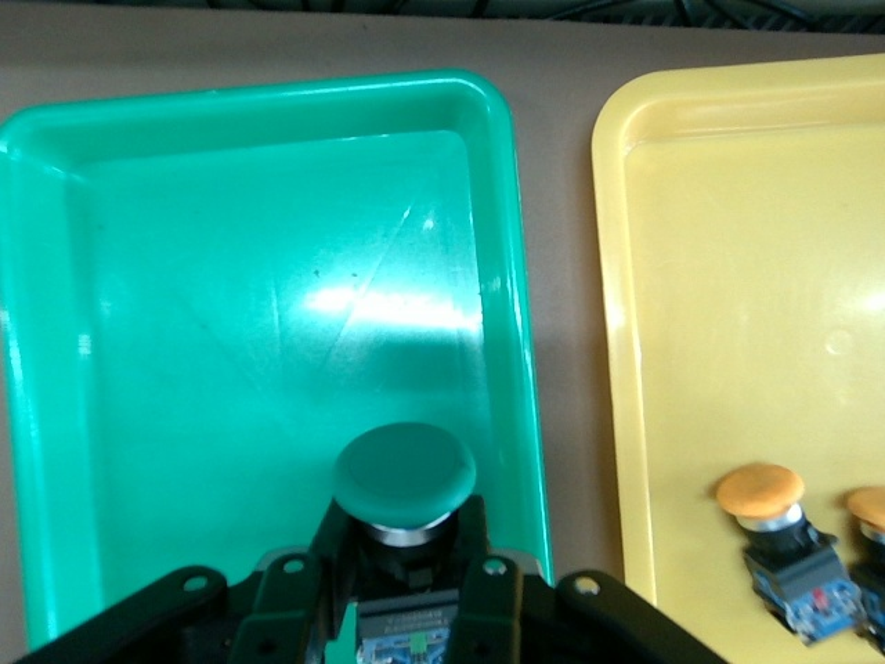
What is the depth value of the yellow tray at (739, 176)?

0.278 m.

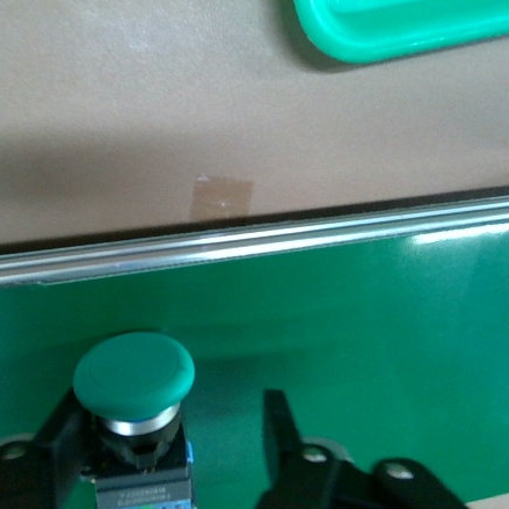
What is the depth value of the green button at (135, 375)?

0.145 m.

